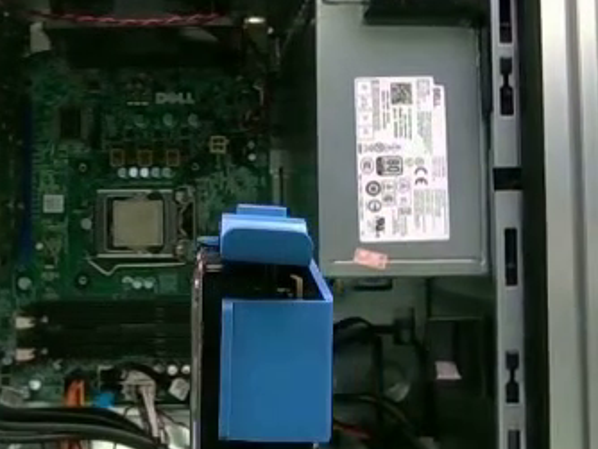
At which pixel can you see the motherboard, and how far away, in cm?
(117,211), 45.3 cm

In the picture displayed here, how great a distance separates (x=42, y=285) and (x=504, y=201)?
28.9 cm

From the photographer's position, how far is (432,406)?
0.483 meters

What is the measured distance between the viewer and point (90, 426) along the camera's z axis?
15.51 inches

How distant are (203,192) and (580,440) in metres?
0.316

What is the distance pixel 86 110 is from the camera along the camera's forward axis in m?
0.454

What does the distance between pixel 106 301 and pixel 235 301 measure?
351 mm

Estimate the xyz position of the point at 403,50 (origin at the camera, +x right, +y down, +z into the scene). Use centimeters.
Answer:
(4.9, -8.2, 34.1)

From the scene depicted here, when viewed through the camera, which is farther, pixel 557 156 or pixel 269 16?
pixel 557 156

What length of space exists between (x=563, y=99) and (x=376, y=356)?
8.81 inches

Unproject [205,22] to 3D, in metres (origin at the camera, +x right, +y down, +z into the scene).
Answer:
(-0.044, -0.094, 0.324)

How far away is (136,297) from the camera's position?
1.504ft

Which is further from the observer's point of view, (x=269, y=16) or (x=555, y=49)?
(x=555, y=49)

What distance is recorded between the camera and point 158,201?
45.7cm

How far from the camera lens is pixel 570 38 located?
1.715 ft

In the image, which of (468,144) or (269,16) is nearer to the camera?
(468,144)

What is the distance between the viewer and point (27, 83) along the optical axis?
1.461 feet

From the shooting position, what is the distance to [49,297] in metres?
0.450
